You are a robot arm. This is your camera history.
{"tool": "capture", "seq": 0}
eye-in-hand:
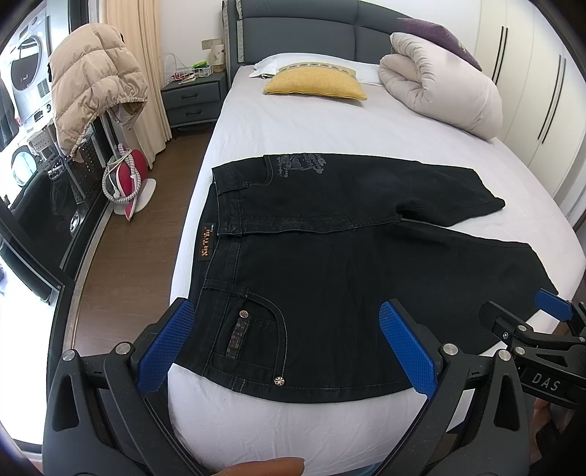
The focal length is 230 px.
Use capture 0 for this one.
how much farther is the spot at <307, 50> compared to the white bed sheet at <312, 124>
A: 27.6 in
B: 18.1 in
A
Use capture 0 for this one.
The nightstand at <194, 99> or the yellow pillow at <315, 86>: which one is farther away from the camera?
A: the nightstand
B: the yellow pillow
A
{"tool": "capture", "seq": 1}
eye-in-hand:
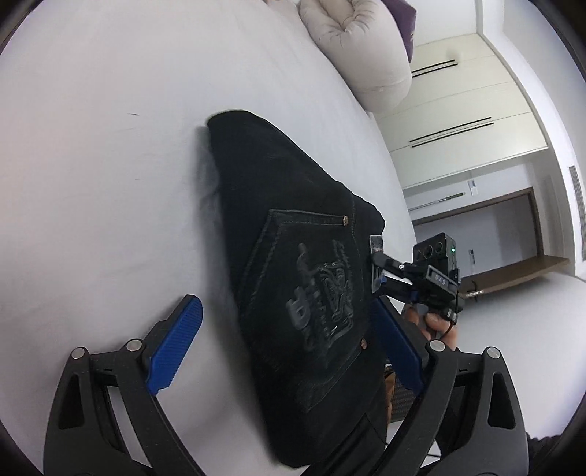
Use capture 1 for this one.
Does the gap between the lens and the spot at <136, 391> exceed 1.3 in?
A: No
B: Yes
B
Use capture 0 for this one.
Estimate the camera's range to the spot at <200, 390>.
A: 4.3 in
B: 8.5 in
B
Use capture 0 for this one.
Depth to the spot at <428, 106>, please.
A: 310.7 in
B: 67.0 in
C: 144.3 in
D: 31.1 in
D
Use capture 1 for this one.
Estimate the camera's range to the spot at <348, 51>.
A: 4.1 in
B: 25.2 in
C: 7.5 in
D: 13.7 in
B
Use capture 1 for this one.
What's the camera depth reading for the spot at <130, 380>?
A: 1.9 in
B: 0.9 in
A
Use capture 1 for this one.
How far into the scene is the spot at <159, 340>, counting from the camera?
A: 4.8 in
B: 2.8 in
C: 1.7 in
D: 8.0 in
B
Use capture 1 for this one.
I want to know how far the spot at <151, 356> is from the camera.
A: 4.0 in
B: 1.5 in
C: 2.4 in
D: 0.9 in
C
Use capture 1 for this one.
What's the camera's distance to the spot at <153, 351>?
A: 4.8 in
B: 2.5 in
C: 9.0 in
B
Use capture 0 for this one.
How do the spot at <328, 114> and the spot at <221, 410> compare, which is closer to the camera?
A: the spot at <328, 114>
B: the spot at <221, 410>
B
